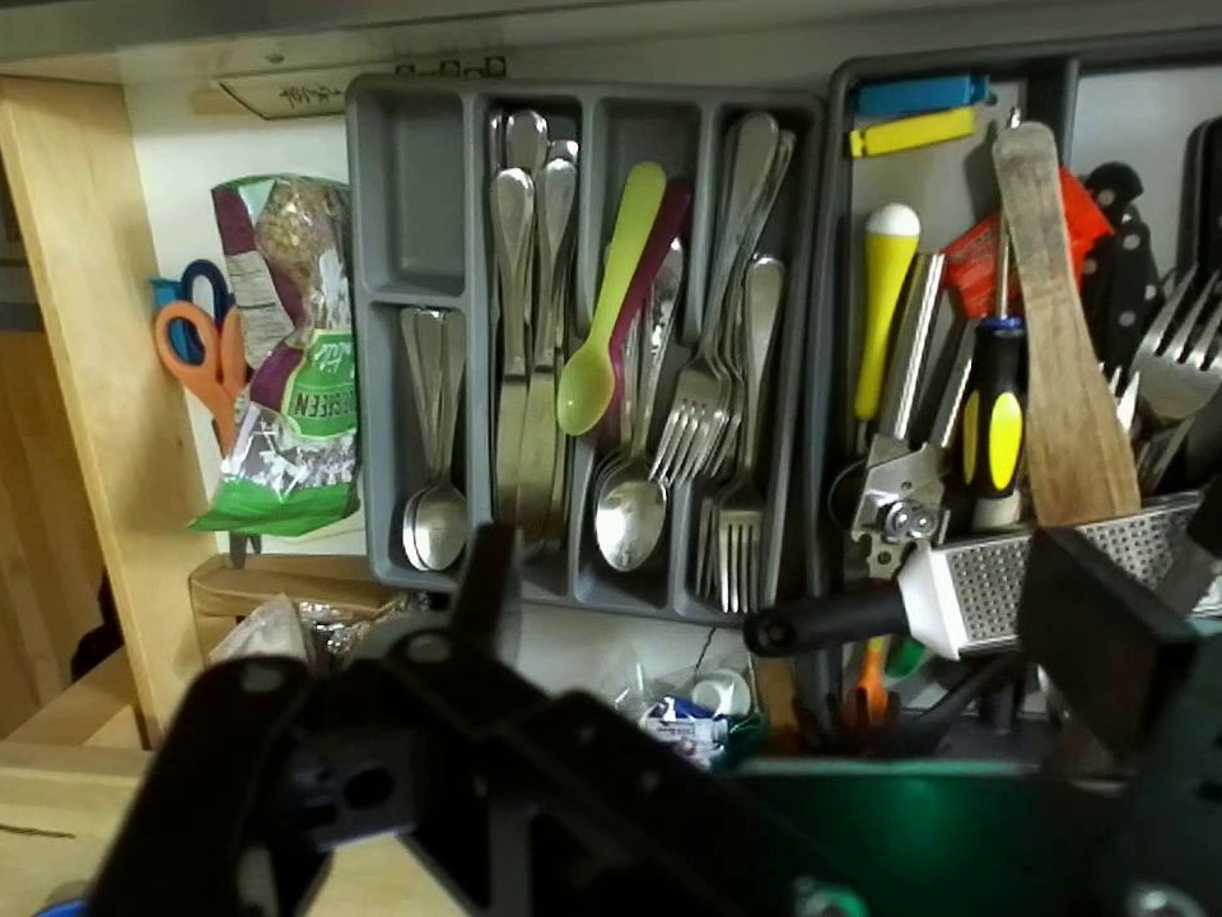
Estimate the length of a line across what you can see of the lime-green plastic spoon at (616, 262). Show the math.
Physical span ≈ 15.7 cm
Endpoints: (574, 434), (641, 164)
Span in pixels = √((641 − 574)² + (434 − 164)²) = 278 px
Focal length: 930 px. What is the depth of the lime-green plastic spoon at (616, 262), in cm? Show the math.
Distance = focal length × physical span / span in pixels = 930 × 15.7 / 278 = 52.5 cm
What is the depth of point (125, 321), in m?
0.584
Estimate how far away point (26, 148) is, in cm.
50.9
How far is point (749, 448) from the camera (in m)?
0.543
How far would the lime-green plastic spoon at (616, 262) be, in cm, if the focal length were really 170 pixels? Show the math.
Distance = focal length × physical span / span in pixels = 170 × 15.7 / 278 = 9.6 cm
